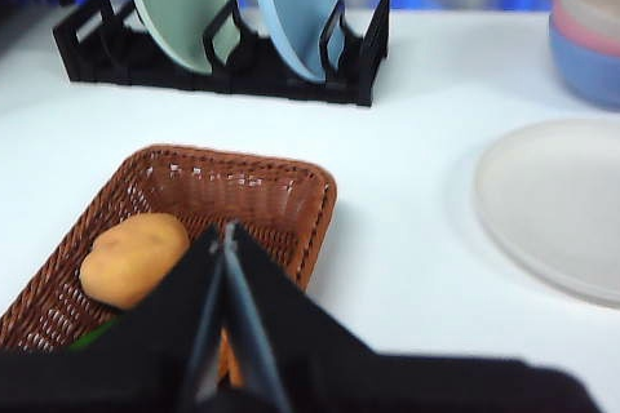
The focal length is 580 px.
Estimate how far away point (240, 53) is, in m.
0.714
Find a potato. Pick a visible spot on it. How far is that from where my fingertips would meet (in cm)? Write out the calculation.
Where the fingertips would meet: pixel (229, 266), depth ≈ 12.3 cm
Potato: pixel (133, 257), depth ≈ 41.3 cm
Forward = object depth - fingertip depth = 41.3 - 12.3 = 29.0 cm
Right of the fingertips ≈ -6.6 cm
Down from the fingertips ≈ 6.3 cm
Distance = sqrt(forward^2 + right^2 + down^2) = sqrt(29.0^2 + (-6.6)^2 + 6.3^2) = 30.4 cm
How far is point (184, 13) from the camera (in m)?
0.686
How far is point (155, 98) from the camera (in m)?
0.704
